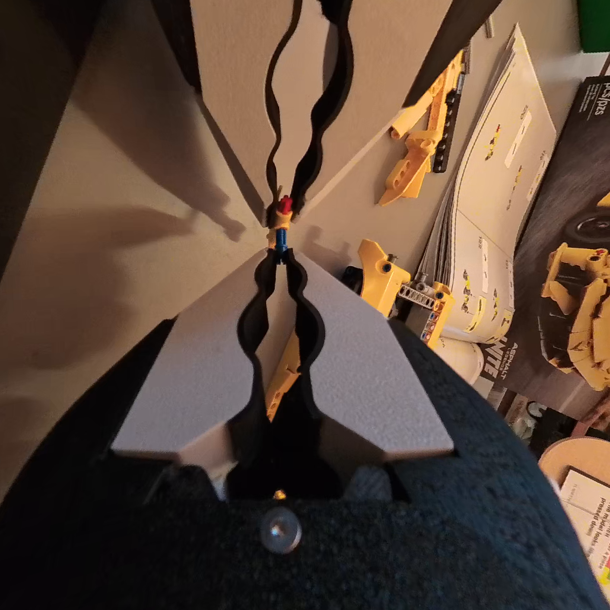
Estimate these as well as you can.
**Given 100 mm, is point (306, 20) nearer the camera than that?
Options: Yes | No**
No

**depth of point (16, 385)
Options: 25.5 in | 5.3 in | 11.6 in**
5.3 in

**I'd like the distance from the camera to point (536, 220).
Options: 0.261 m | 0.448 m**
0.448 m

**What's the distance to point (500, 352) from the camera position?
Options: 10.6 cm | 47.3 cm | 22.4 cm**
47.3 cm

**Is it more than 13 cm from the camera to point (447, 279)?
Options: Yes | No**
Yes

